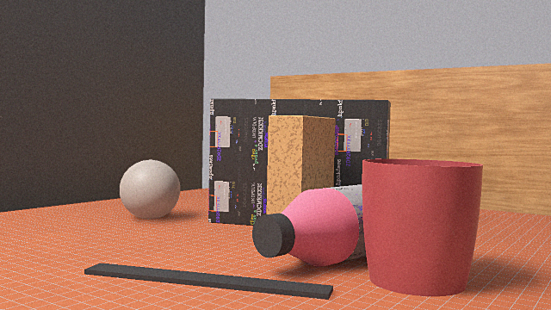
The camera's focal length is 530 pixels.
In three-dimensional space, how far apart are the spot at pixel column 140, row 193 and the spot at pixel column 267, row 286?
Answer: 27cm
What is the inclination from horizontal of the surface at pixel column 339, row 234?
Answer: 90°
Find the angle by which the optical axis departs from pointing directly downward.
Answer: 87°
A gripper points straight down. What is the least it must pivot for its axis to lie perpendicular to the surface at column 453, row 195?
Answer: 88°
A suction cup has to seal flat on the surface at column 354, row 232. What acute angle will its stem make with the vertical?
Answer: 90°
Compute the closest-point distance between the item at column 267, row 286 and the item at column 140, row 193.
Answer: 18cm
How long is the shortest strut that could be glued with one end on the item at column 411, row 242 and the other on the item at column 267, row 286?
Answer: 3cm
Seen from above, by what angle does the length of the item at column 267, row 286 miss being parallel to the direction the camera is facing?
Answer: 75°
